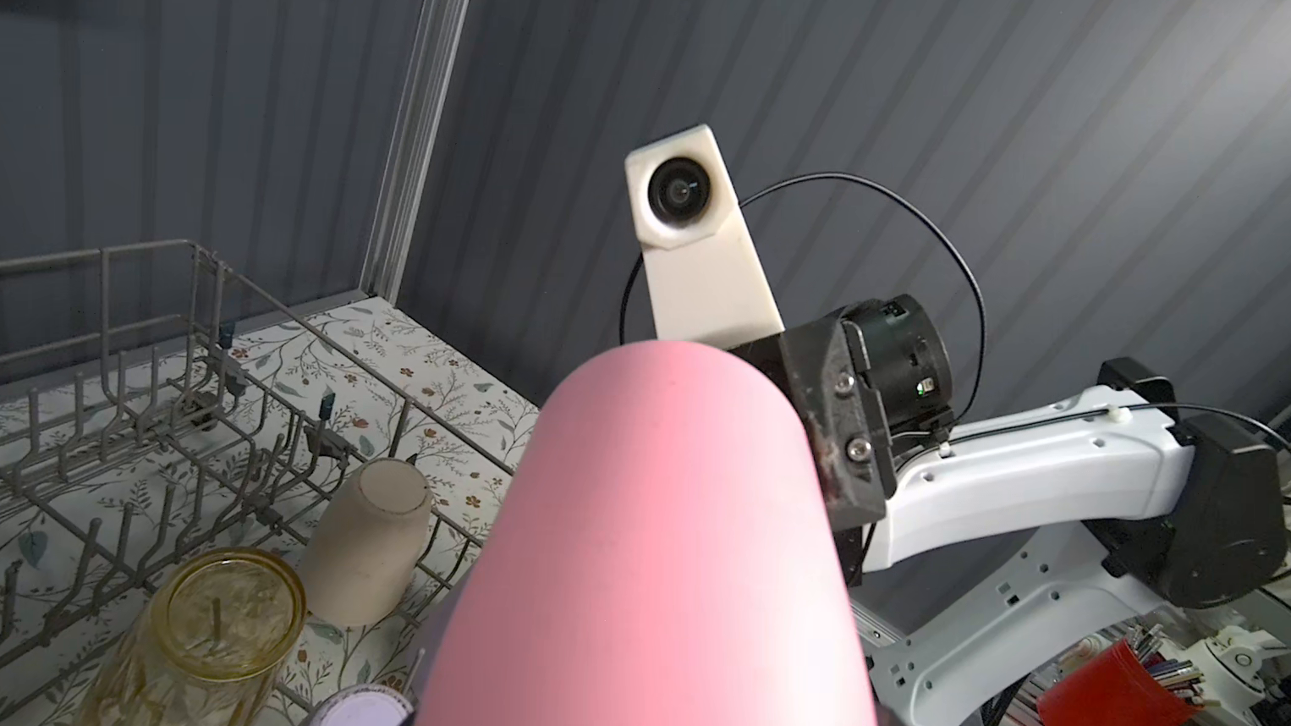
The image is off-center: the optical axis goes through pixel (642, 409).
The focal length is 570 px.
Give the beige cup's coordinates in the camera frame, in centimetres, with axes x right, y down, z forward.
Answer:
[-18.9, 8.1, 38.4]
